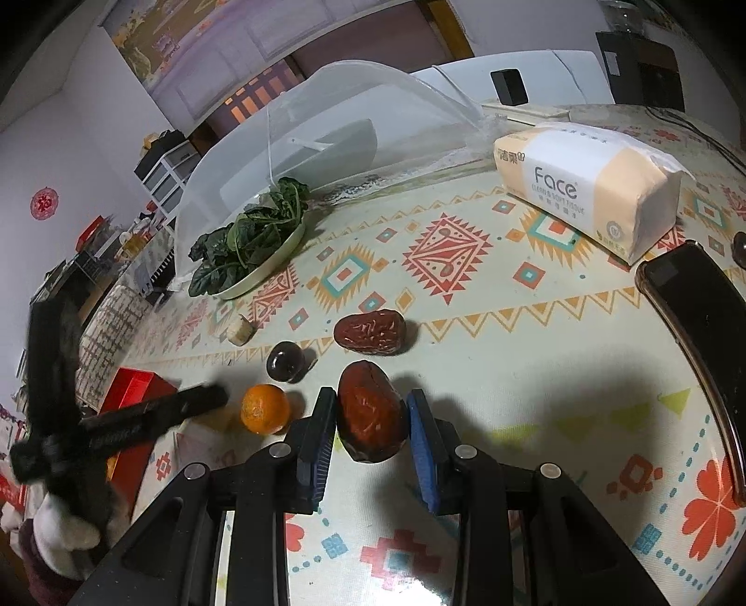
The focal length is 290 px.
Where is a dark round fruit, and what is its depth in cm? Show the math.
Position in the image: (286, 361)
Edges: (285, 341), (285, 382)
Span in pixels = 382 − 341 = 41 px
Physical span ≈ 2.8 cm
Distance = focal length × physical span / span in pixels = 290 × 2.8 / 41 = 19.8 cm
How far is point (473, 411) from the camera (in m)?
0.127
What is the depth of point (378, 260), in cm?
24.1
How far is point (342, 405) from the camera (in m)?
0.110
